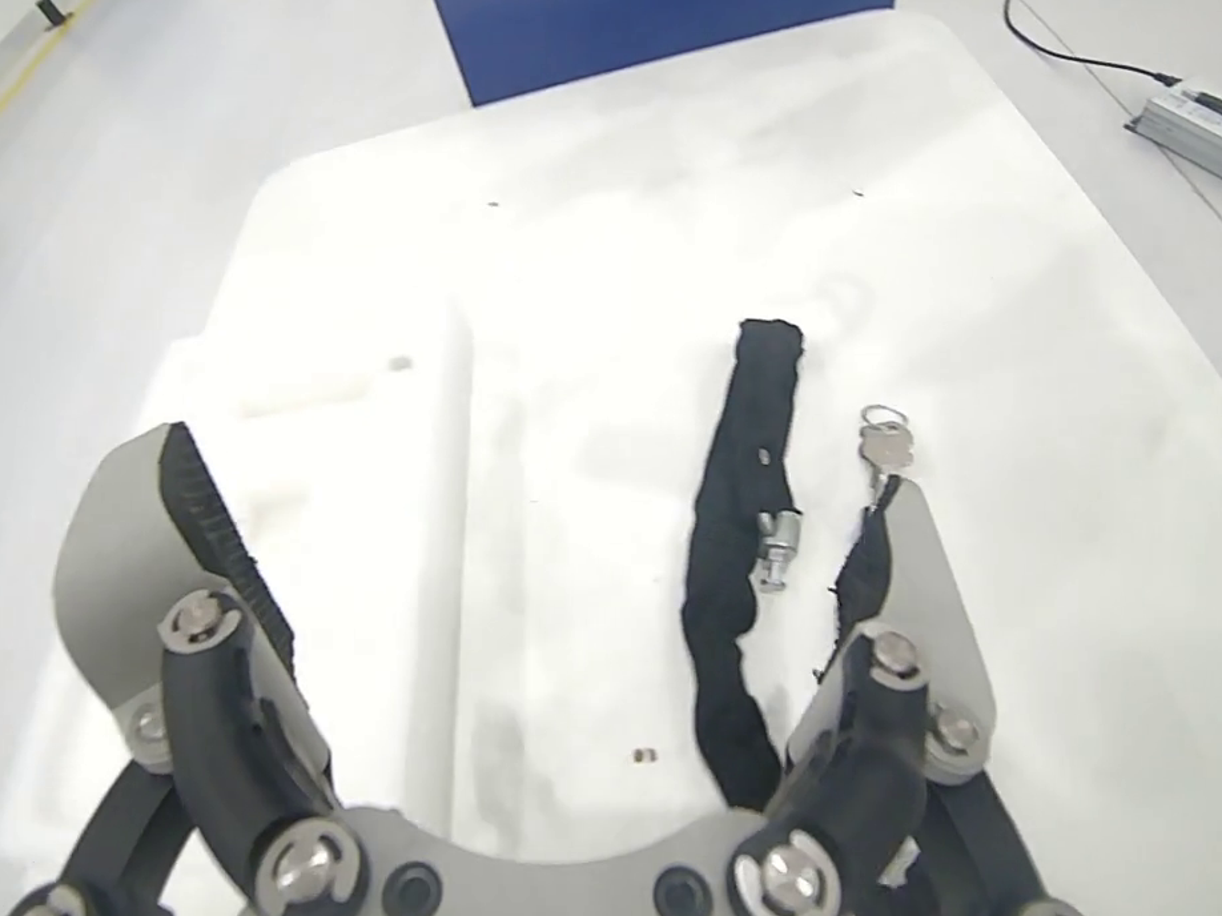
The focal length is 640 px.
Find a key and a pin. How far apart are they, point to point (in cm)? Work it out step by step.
Key: pixel (881, 446), depth ≈ 30.2 cm
Pin: pixel (784, 538), depth ≈ 27.8 cm
Offset across the image ≈ 6.9 cm
Depth offset = 30.2 − 27.8 = 2.4 cm
Distance = √(offset across the image² + depth offset²) = √(6.9² + 2.4²) = 7.3 cm
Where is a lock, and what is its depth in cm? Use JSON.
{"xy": [730, 533], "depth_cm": 27.8}
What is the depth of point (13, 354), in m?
1.66
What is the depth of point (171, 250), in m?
1.73
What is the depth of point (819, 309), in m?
0.36
